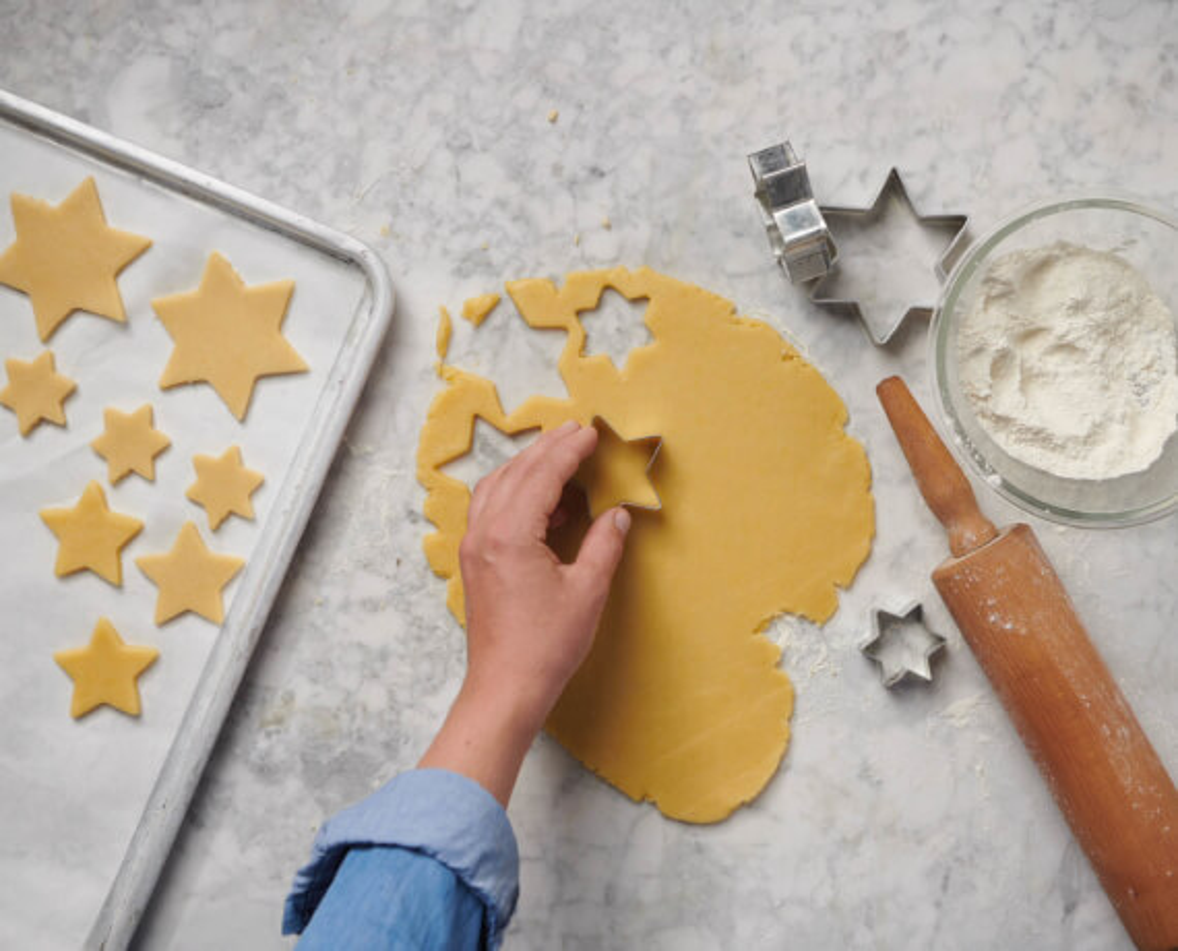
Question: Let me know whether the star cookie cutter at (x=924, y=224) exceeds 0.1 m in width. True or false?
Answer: False

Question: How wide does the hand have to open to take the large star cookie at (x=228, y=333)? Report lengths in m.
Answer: 0.09 m

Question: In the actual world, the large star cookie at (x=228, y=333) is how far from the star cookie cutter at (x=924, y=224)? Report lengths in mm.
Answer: 392 mm

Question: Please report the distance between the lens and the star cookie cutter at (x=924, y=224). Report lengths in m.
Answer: 0.73 m

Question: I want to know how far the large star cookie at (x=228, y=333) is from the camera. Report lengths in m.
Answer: 0.75 m

